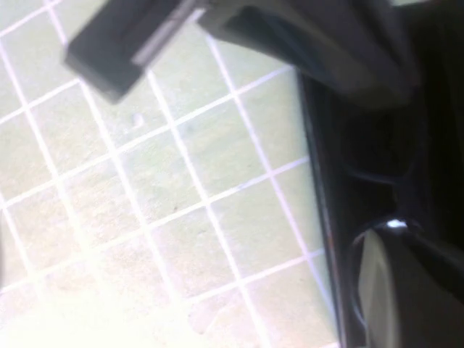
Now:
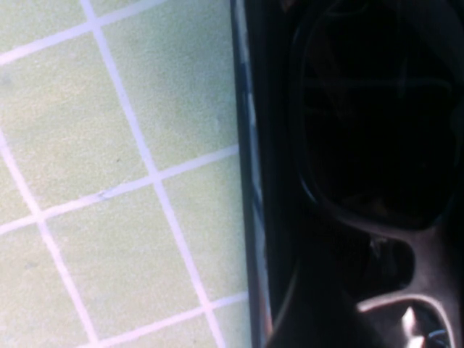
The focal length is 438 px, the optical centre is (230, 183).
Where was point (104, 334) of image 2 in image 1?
[245, 274]
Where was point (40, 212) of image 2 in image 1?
[207, 199]
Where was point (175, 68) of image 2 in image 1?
[279, 111]
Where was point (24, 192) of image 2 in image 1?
[198, 188]
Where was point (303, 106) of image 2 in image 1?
[355, 123]
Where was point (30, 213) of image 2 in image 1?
[201, 200]
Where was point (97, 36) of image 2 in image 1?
[236, 99]
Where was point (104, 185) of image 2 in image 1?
[242, 181]
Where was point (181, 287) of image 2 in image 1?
[290, 242]
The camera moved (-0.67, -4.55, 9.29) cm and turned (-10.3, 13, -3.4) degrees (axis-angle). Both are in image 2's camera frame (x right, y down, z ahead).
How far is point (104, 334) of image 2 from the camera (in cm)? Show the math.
Same point in image 1: (245, 274)
Lens distortion: small
Without the rotation = (245, 274) rotated by (10.3, -13, 3.4) degrees = (142, 192)
Disparity in y = 192 − 334 = -142 px
Pixels from centre = 192 − 183 = 9 px
Depth = (focal length × move down − pixels from centre × move ahead) / disparity = (438 × (-4.55) − 9 × 9.29) / (-142) = (-1992.9 − 83.61) / (-142) = -2076.51 / (-142) = 14.6 cm
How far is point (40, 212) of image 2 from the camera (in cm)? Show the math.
Same point in image 1: (207, 199)
Lens distortion: small
Without the rotation = (207, 199) rotated by (10.3, -13, 3.4) degrees = (105, 114)
Disparity in y = 114 − 212 = -98 px
Pixels from centre = 114 − 183 = -69 px
Depth = (focal length × move down − pixels from centre × move ahead) / disparity = (438 × (-4.55) − (-69) × 9.29) / (-98) = (-1992.9 − (-641.01)) / (-98) = -1351.89 / (-98) = 13.8 cm
